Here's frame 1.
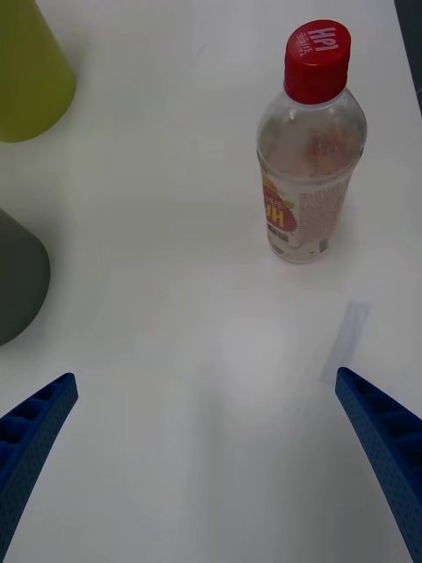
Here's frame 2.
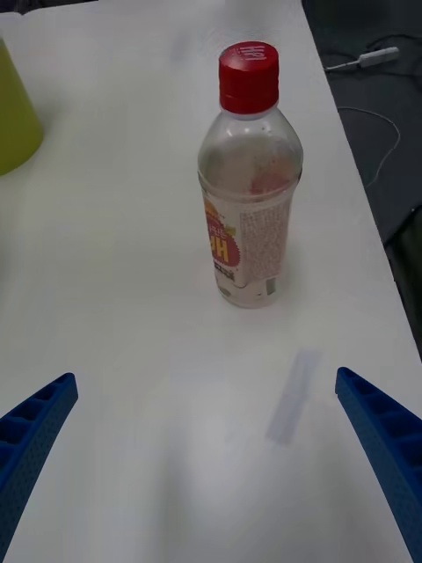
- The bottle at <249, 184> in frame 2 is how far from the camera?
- About 20.4 cm
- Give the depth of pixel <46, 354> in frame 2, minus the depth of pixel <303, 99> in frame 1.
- 15.1 cm
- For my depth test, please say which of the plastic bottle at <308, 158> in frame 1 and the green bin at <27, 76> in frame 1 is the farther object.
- The green bin
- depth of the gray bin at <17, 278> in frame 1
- About 35.2 cm
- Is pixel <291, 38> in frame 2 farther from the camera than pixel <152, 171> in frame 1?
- Yes
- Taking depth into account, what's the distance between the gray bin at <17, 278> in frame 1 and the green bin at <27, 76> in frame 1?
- About 25.4 cm
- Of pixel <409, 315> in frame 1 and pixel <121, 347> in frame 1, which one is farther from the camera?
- Pixel <121, 347> in frame 1
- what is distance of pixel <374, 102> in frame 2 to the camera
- About 176.0 cm
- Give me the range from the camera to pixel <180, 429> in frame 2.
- About 28.1 cm
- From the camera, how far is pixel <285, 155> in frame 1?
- About 20.5 cm
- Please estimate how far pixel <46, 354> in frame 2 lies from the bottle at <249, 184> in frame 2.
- About 25.2 cm
